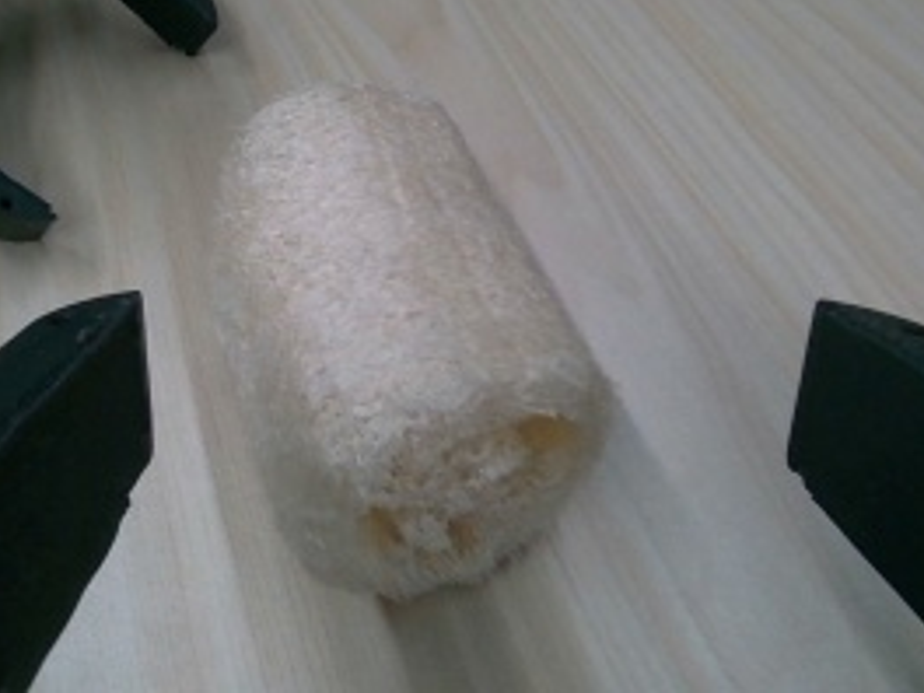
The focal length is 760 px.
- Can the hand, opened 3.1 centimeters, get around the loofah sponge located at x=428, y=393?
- Nope.
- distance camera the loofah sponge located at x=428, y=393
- 11.3 centimeters, roughly.
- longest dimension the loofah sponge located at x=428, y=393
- I'd say 9.8 centimeters.
